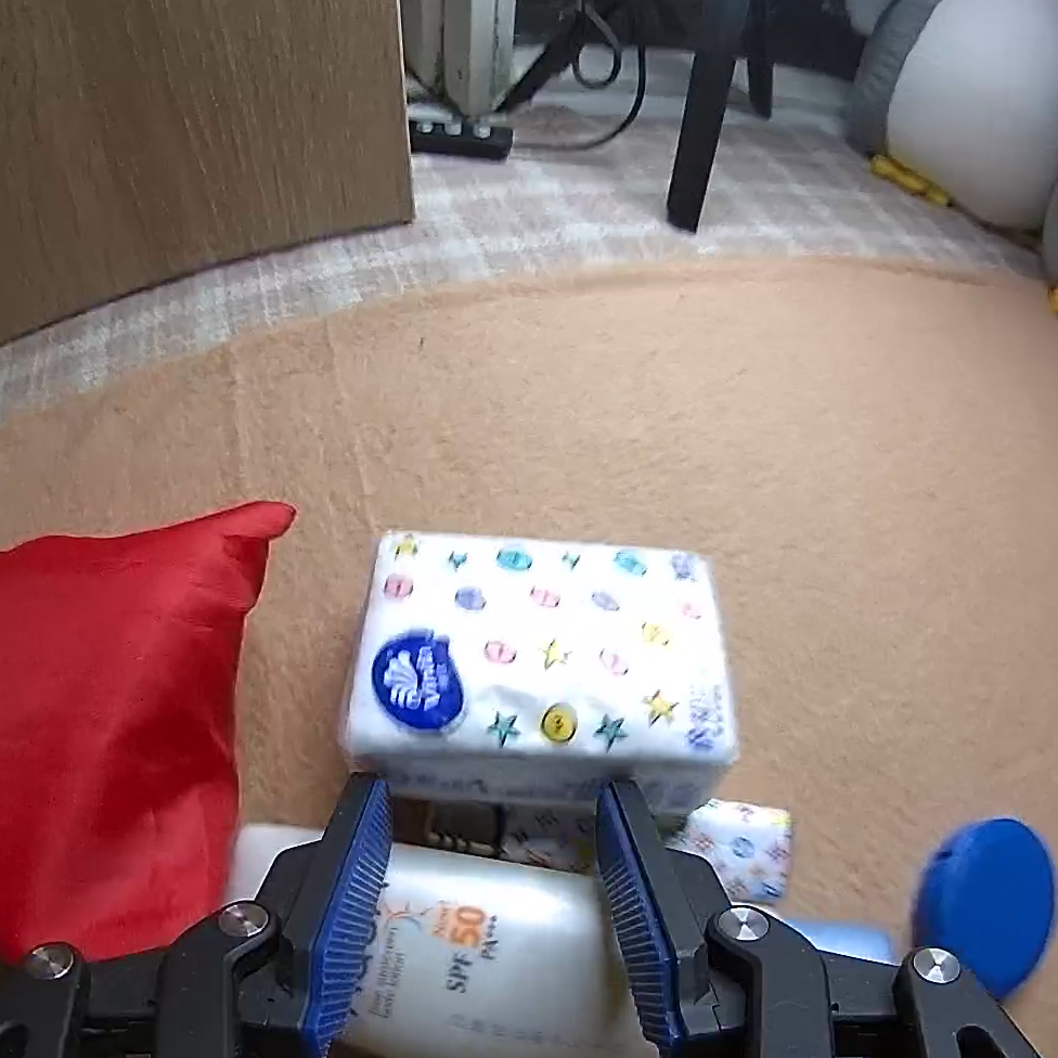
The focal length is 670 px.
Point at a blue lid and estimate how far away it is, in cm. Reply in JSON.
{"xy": [986, 893], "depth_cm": 13.8}
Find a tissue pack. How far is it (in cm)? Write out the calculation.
Location: (517, 668)
Opposite edges: (355, 660), (729, 685)
Size in the image = sqrt((729 - 355)**2 + (685 - 660)**2) = 375 px
Actual size ~ 7.5 cm
Depth = focal length * actual size / size in the image = 670 * 7.5 / 375 = 13.4 cm
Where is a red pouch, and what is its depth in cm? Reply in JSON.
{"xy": [47, 751], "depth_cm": 11.7}
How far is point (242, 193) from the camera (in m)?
0.216
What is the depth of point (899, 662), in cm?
17.7
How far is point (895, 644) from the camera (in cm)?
18.0
